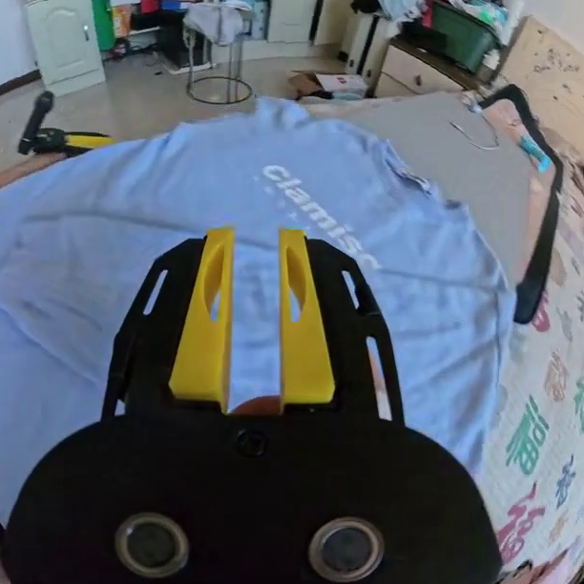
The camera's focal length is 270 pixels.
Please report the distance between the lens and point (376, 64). 48.7 in.
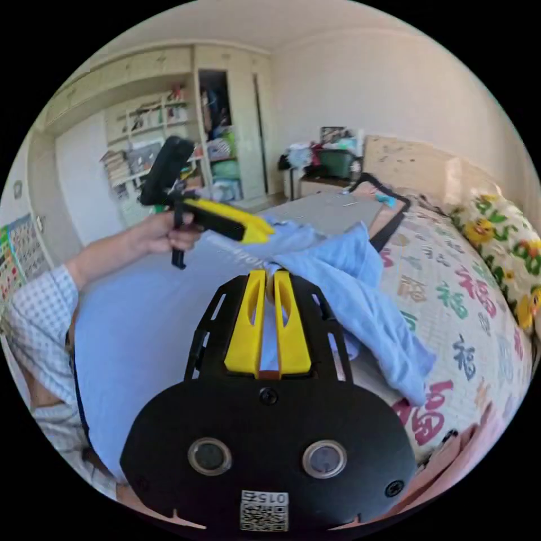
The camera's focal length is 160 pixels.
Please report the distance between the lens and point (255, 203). 91.0 in.
